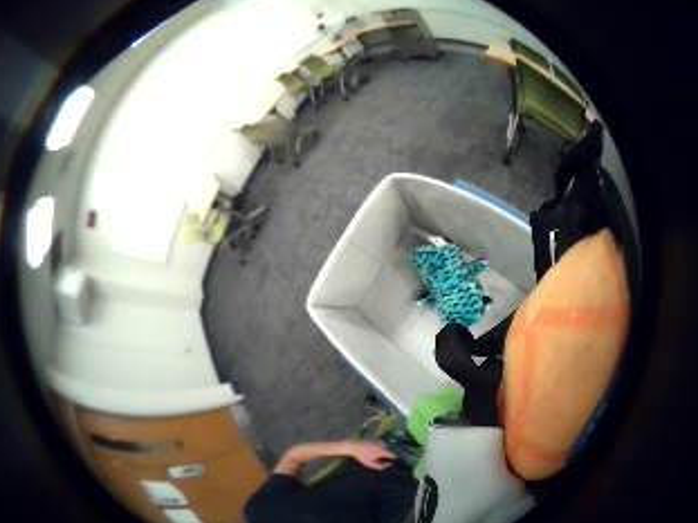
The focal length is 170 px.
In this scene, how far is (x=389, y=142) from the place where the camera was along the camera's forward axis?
4.111 feet

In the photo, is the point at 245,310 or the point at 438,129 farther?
the point at 245,310

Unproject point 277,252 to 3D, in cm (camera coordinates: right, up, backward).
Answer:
(-68.7, 8.5, -158.5)

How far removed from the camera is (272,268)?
1576 mm

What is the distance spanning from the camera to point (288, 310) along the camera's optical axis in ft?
4.615

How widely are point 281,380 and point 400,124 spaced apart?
2474 millimetres

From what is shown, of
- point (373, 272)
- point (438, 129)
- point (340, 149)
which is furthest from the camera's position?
point (340, 149)

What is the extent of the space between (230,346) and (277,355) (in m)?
0.894

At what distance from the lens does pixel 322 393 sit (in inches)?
44.88

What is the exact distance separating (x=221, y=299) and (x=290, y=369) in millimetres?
1472

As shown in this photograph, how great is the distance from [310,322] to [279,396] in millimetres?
856

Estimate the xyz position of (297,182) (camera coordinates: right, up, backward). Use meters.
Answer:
(-0.505, 0.819, -1.635)

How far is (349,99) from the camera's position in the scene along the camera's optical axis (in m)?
1.563

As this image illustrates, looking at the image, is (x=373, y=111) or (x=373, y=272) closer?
(x=373, y=272)

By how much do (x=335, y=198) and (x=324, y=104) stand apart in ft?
5.219

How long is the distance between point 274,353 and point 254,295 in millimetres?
644

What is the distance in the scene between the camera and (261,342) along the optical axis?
4.870 feet

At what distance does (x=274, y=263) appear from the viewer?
157.4 centimetres

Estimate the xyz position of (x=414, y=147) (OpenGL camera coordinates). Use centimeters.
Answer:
(53.5, 84.3, -115.4)

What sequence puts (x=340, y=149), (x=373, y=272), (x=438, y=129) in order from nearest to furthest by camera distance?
(x=373, y=272) → (x=438, y=129) → (x=340, y=149)

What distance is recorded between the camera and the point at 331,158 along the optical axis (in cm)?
149.5

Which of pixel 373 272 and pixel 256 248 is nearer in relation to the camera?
pixel 373 272

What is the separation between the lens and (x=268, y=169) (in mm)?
1970
